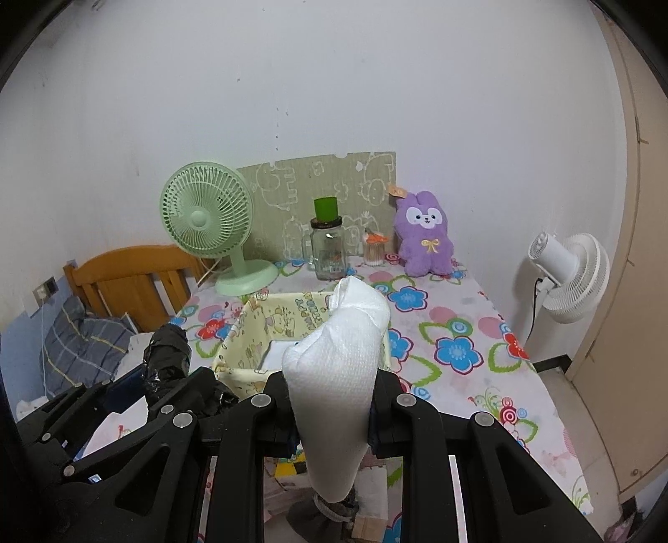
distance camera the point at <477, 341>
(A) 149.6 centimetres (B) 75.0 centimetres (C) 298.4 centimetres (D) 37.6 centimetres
D
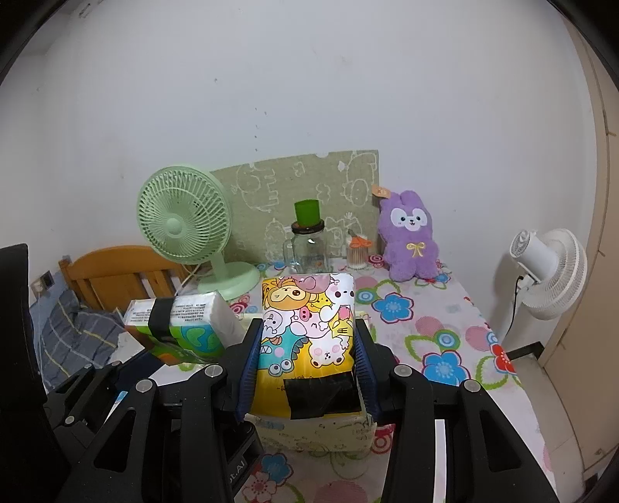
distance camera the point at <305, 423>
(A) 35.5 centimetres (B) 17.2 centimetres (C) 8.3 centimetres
B
